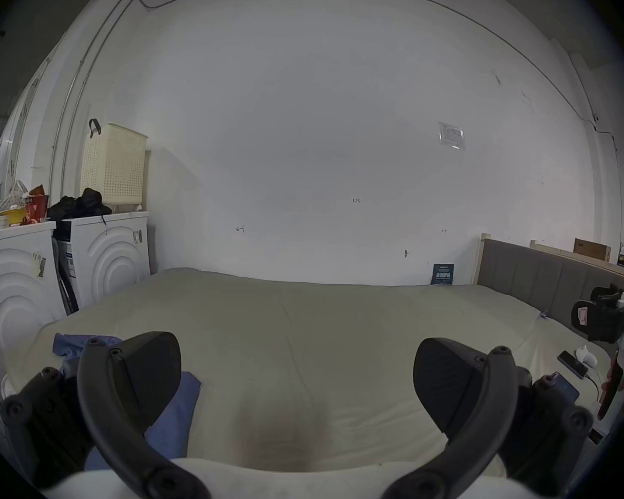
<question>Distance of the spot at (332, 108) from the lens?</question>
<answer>About 1024 mm.</answer>
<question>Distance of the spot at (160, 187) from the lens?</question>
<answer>About 1073 mm.</answer>
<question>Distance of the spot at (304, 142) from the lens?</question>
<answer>About 1059 mm.</answer>
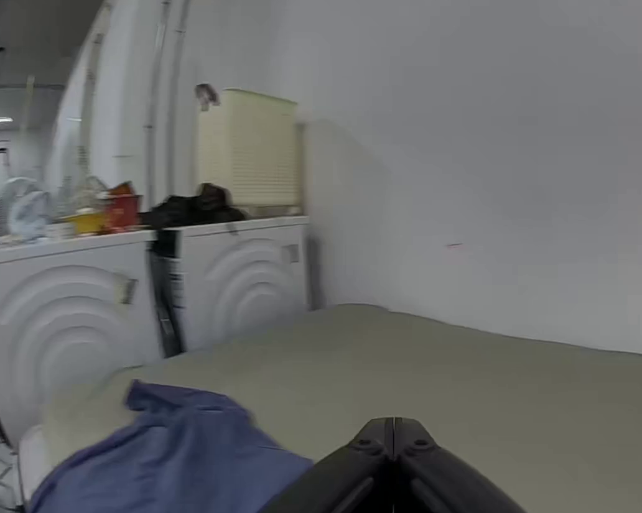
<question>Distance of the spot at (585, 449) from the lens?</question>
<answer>About 398 mm.</answer>
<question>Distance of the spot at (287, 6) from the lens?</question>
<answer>About 1574 mm.</answer>
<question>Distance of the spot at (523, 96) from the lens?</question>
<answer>About 903 mm.</answer>
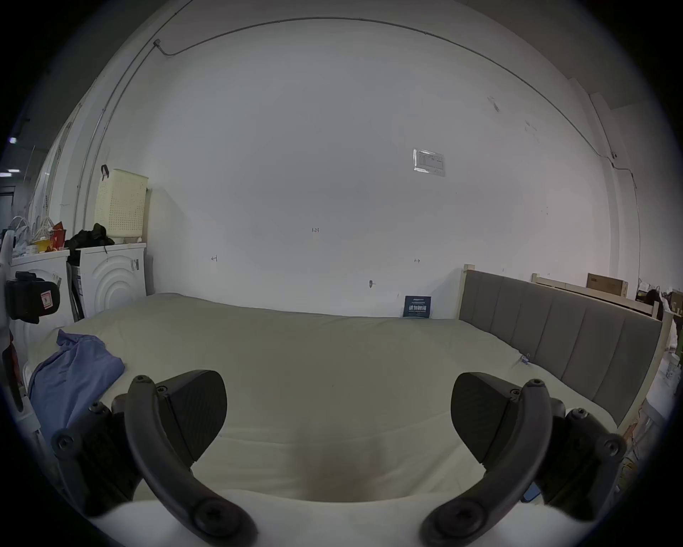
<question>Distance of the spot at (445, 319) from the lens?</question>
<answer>About 1098 mm.</answer>
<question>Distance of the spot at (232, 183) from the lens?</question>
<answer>About 1058 mm.</answer>
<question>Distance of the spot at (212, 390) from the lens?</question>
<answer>About 69 mm.</answer>
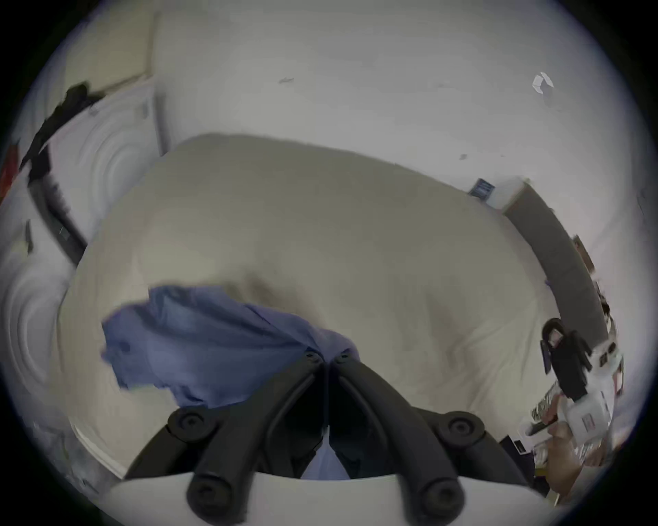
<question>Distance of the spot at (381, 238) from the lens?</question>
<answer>About 488 mm.</answer>
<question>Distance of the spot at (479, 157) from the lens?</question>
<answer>About 795 mm.</answer>
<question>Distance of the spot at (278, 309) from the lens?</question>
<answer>About 326 mm.</answer>
